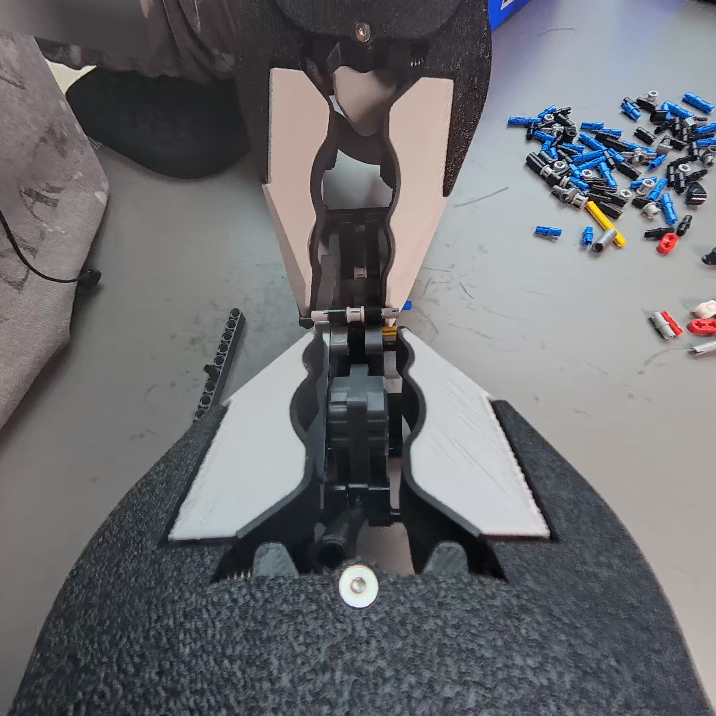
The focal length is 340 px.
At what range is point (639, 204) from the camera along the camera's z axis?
0.233m

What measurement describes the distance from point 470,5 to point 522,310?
5.54 inches

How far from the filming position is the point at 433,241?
0.234 m

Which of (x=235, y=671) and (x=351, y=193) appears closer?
(x=235, y=671)

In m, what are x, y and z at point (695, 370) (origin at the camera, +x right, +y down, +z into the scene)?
(0.186, 0.007, 0.185)

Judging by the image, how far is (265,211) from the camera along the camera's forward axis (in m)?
0.254

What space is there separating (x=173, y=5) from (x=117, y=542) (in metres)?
0.337

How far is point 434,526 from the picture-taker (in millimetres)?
69

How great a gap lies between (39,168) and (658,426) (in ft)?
1.272

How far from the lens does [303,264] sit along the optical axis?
0.155 metres

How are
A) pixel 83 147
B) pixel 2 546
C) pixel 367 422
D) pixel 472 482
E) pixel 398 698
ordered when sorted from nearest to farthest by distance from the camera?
pixel 398 698
pixel 472 482
pixel 367 422
pixel 2 546
pixel 83 147

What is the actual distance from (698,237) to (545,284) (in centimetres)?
11.0

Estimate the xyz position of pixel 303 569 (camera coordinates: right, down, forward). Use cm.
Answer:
(-2.3, 9.3, 14.7)

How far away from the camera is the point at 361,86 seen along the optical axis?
0.151 meters

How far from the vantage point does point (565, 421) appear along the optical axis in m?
0.177

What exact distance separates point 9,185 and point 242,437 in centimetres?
23.8

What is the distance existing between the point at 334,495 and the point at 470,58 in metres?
0.170

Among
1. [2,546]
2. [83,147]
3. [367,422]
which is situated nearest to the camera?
[367,422]

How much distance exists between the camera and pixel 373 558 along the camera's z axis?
0.512 feet

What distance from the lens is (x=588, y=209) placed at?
0.235 m

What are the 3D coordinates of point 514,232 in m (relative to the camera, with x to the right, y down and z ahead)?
(0.107, -0.085, 0.233)

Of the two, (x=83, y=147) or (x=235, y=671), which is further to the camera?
(x=83, y=147)

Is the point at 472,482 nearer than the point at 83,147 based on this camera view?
Yes
